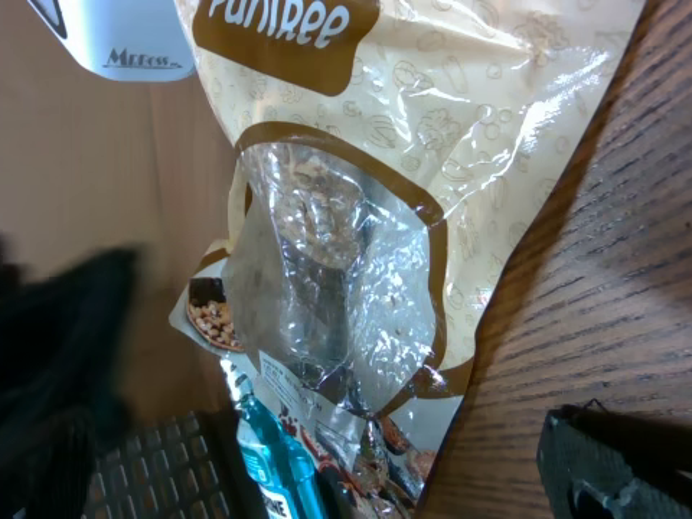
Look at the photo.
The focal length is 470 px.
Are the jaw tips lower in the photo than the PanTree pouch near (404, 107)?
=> Yes.
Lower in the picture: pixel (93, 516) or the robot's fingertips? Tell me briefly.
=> Pixel (93, 516) is lower in the picture.
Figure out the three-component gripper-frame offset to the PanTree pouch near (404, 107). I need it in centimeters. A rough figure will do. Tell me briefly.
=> 2cm right, 6cm up and 3cm forward.
